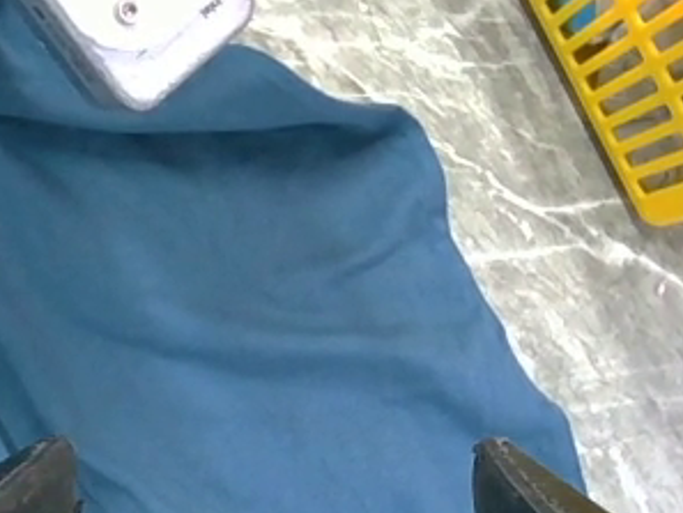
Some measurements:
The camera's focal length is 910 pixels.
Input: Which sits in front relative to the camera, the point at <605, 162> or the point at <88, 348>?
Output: The point at <88, 348>
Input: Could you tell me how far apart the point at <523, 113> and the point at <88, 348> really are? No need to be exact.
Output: 0.25 m
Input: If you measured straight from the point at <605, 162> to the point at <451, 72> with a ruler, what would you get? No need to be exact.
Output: 0.10 m
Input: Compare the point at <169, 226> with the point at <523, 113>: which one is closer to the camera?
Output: The point at <169, 226>
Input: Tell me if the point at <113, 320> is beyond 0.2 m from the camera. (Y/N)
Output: Y
